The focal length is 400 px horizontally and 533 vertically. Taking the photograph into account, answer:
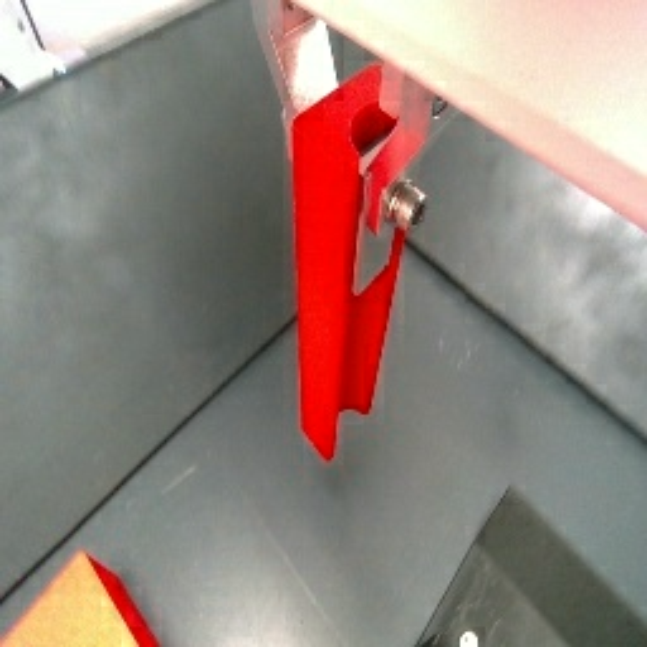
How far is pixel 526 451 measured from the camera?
31.6 cm

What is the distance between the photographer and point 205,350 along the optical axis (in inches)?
13.09

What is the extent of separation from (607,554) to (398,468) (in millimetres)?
152

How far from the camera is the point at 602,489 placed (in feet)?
0.989

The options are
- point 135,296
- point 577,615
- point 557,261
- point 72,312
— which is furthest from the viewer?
point 557,261

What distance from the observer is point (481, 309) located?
38.4 centimetres

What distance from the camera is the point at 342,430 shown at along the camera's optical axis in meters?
0.328

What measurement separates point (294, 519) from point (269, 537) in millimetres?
21

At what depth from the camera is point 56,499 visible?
28.1cm

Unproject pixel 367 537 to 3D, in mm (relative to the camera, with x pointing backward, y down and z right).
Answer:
(-289, 116, 38)

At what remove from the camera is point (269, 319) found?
0.361 m

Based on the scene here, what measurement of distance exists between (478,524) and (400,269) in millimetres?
198

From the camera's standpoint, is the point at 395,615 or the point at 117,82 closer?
the point at 395,615

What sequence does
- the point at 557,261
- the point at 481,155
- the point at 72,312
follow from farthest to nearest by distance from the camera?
the point at 481,155 > the point at 557,261 > the point at 72,312

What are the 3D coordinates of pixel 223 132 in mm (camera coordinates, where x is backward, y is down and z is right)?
(-335, -123, -78)

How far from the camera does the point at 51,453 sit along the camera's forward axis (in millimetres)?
279

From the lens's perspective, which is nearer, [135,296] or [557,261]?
[135,296]

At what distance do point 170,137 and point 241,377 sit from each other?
16.0 centimetres

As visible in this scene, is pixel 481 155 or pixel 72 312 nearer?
pixel 72 312

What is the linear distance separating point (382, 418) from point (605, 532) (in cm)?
17.1

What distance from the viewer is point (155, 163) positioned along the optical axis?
1.011 feet

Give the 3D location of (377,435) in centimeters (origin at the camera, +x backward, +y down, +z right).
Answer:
(-32.5, 6.8, 5.1)

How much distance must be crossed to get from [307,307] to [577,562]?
8.44 inches
